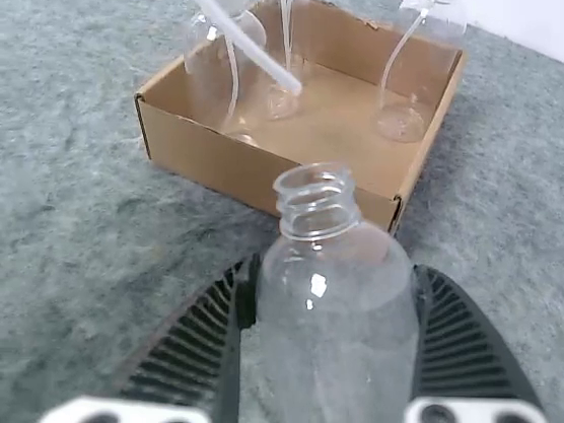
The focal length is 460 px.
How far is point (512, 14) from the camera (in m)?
0.419
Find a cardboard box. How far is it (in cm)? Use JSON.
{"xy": [335, 128], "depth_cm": 31.9}
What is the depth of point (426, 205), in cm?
28.5
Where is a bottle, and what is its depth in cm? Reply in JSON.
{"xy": [337, 319], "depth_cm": 11.2}
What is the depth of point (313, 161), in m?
0.294
